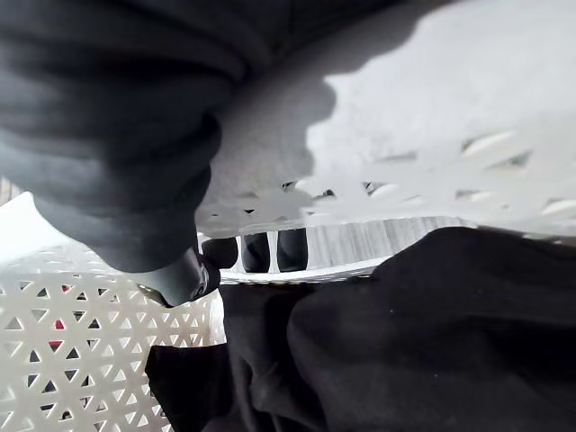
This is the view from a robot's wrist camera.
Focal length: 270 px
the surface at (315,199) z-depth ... 3.2 inches.
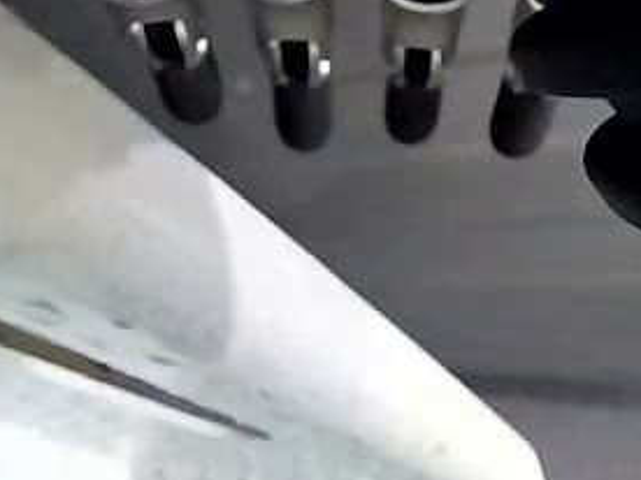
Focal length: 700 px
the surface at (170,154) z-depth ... 3.4 inches.
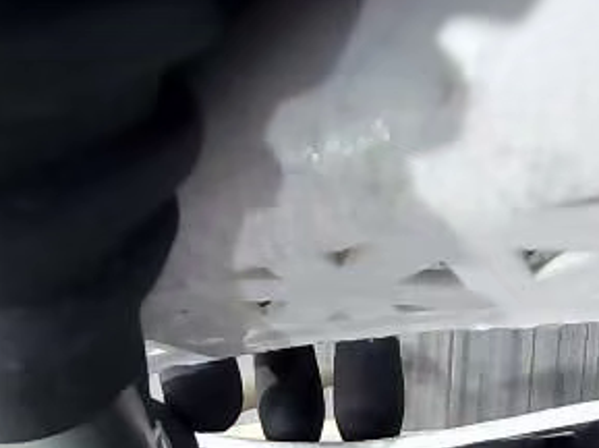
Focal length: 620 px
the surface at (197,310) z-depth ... 3.6 inches.
